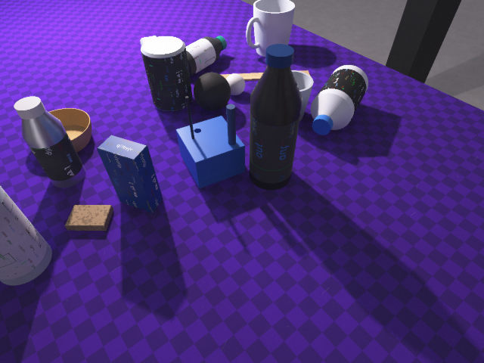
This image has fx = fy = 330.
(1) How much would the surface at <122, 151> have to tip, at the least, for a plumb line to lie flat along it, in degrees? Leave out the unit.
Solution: 89
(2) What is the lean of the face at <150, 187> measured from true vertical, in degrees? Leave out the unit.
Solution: 0
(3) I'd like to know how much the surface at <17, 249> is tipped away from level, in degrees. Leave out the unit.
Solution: 90
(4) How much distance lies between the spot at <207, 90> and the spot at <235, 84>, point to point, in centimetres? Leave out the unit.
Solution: 7.6
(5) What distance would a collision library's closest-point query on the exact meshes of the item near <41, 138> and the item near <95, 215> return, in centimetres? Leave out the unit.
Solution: 4.9
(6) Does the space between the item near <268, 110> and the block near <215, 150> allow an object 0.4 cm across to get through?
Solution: yes
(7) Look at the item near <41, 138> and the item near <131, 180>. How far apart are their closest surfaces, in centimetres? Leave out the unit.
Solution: 7.9
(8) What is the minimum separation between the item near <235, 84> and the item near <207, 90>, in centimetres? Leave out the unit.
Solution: 0.9
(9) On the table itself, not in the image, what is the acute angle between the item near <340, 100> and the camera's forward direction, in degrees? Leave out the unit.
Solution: 30
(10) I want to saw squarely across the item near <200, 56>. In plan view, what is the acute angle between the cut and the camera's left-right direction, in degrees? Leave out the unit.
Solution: 38
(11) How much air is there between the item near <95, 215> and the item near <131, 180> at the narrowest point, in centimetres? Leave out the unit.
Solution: 1.5
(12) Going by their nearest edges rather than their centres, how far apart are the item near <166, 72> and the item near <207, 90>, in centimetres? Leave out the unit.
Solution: 1.1
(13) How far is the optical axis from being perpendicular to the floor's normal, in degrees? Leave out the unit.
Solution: 47
